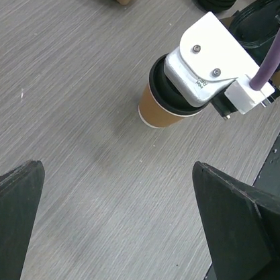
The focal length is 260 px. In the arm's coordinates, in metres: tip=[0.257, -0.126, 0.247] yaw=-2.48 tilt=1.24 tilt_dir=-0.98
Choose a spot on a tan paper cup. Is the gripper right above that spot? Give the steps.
Tan paper cup: at (151, 107)
Spot straight below the gripper: (82, 205)
Gap right in the picture ≈ 0.083 m
Gap up in the picture ≈ 0.128 m
Picture right, in the arm's axes = (cos(yaw), sin(yaw)) = (cos(-2.48), sin(-2.48)) = (-0.789, -0.614)
Picture up, in the arm's axes = (-sin(yaw), cos(yaw)) = (0.614, -0.789)
Move = gap right · picture right + gap up · picture up = 0.083 · (-0.789, -0.614) + 0.128 · (0.614, -0.789) = (0.013, -0.152) m
New position = tip + move = (0.257, -0.126) + (0.013, -0.152) = (0.270, -0.278) m
Length of the move = √(0.013² + (-0.152)²) = 0.153 m
Lined up (within 0.02 m)? 0.153 ≥ 0.02, so no
